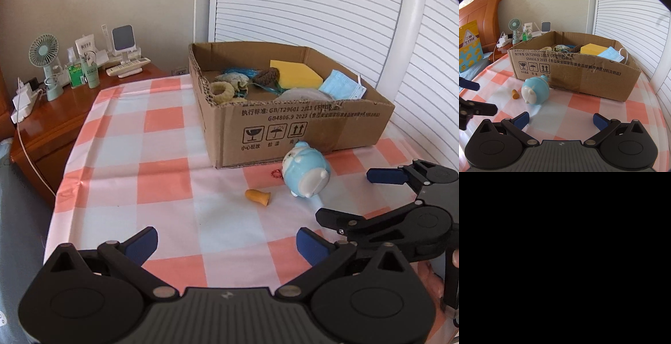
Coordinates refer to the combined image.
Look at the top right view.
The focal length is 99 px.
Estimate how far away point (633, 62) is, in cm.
14.5
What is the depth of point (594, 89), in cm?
16.5
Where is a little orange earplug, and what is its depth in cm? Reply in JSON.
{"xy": [515, 94], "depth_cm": 17.1}
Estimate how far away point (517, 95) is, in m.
0.173
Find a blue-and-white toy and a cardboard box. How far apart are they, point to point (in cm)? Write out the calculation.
Blue-and-white toy: pixel (535, 91), depth: about 14.0 cm
Cardboard box: pixel (591, 79), depth: about 15.4 cm
Offset in the image plane: about 8.8 cm
Depth offset = 15.4 - 14.0 = 1.4 cm
Straight-line distance = sqrt(offset in the image plane^2 + depth offset^2) = sqrt(8.8^2 + 1.4^2) = 8.9 cm
